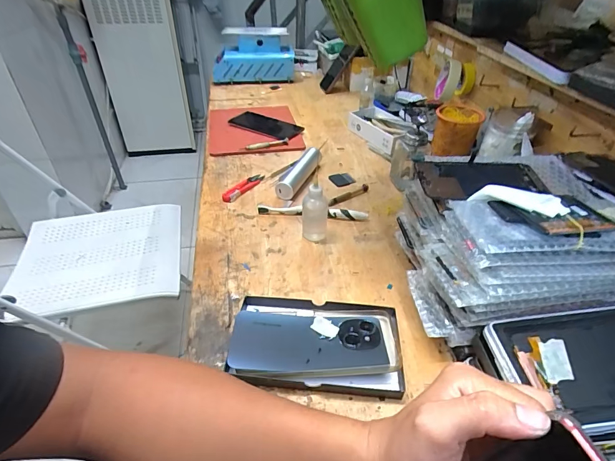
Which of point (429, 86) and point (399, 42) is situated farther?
point (429, 86)

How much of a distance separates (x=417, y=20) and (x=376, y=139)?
1.258 feet

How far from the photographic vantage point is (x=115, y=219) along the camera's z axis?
98.4 cm

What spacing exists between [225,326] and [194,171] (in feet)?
5.176

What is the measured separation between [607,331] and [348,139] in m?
0.596

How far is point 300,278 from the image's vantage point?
480mm

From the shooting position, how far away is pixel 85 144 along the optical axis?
1676 mm

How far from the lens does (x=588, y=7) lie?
0.608 metres

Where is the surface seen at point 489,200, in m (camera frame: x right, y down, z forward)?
(0.185, -0.030, 0.373)

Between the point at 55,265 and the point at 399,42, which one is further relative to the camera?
the point at 55,265

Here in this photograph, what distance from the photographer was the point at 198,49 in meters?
2.051

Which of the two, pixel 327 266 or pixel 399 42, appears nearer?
pixel 399 42

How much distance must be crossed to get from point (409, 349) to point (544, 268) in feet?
0.517

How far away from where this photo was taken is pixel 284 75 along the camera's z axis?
1.038 meters

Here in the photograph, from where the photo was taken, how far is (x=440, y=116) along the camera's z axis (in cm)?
68.6

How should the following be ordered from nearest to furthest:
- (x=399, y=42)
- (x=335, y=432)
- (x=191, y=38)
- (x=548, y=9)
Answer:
(x=335, y=432)
(x=399, y=42)
(x=548, y=9)
(x=191, y=38)

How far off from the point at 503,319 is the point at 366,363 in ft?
0.457

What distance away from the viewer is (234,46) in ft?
3.501

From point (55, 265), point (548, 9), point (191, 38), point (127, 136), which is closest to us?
point (548, 9)

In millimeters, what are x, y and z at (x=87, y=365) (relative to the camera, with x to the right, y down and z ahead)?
(-179, 110, 297)

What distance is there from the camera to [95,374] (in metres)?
0.296

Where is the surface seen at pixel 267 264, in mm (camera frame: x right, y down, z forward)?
(-54, 46, 499)

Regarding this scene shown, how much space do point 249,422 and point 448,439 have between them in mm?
142
